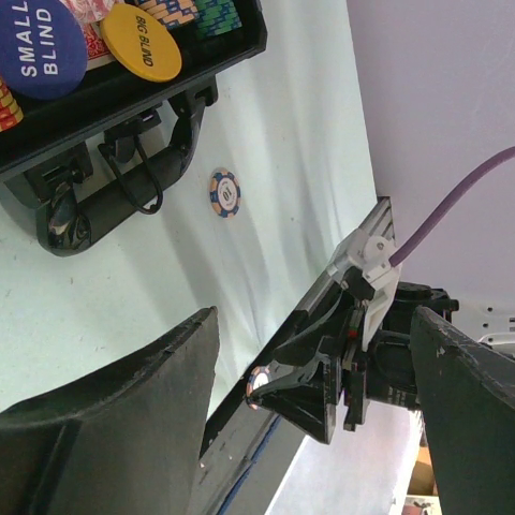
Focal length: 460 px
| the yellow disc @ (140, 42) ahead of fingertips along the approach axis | 177 mm |
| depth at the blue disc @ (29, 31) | 203 mm |
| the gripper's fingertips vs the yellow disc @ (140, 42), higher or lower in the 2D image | Lower |
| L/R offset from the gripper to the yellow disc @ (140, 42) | Left 98 mm |
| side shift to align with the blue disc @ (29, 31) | Left 127 mm |
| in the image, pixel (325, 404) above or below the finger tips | Below |
